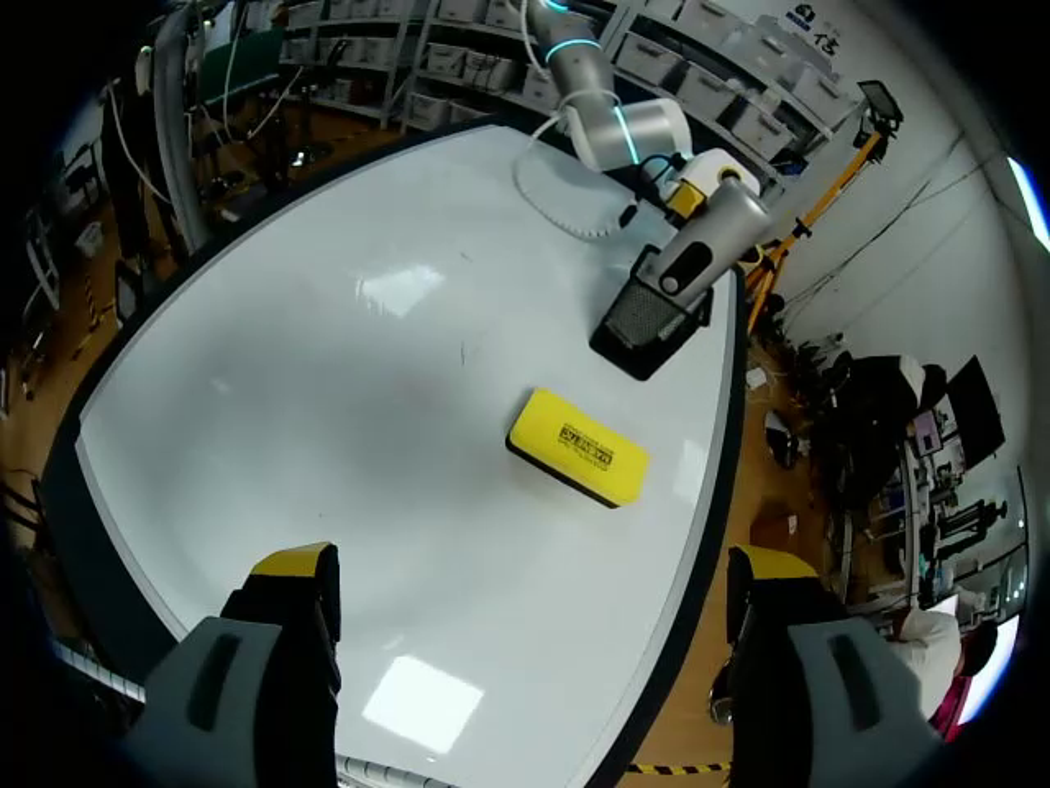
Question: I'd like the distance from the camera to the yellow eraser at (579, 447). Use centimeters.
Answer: 26.7

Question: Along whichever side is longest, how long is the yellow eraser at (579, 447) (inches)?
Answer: 4.6

